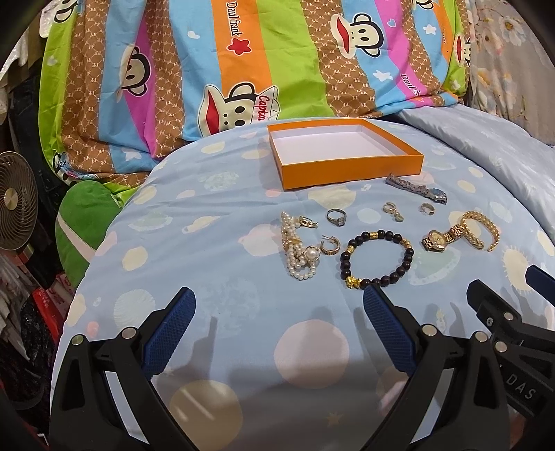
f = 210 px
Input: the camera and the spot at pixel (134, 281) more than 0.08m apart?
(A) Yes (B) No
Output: A
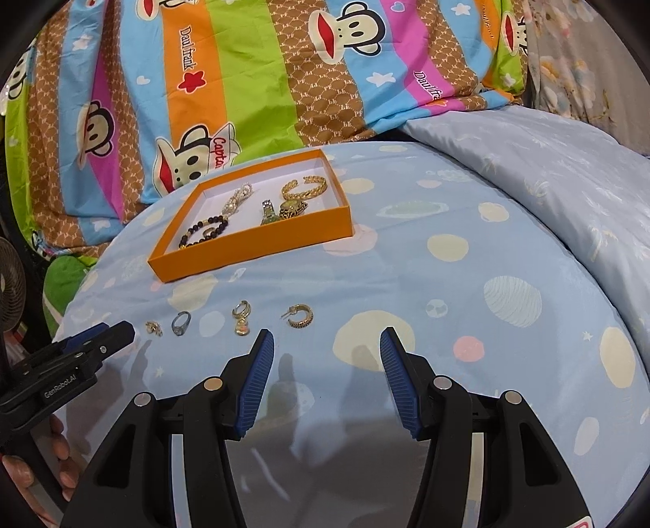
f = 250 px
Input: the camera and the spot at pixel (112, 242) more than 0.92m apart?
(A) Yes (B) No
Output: B
